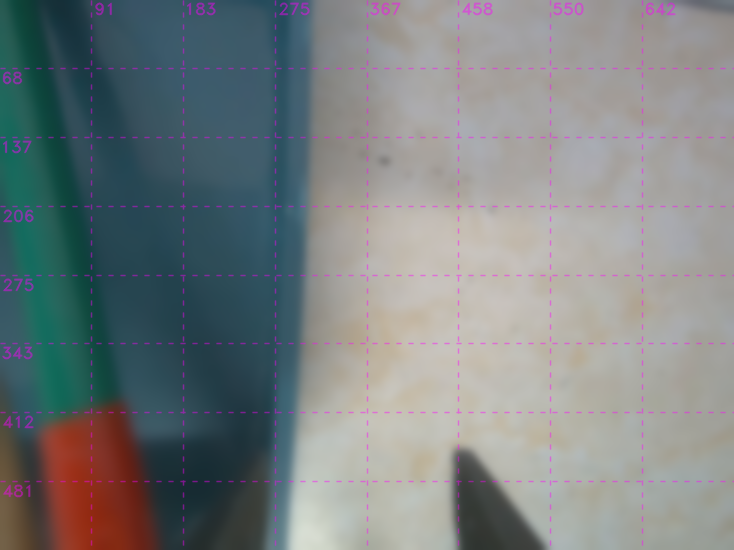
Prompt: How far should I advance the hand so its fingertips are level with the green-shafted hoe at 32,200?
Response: 5.4 centimeters.

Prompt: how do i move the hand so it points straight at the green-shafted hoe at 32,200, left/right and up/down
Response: 11.9 centimeters left, 5.0 centimeters up.

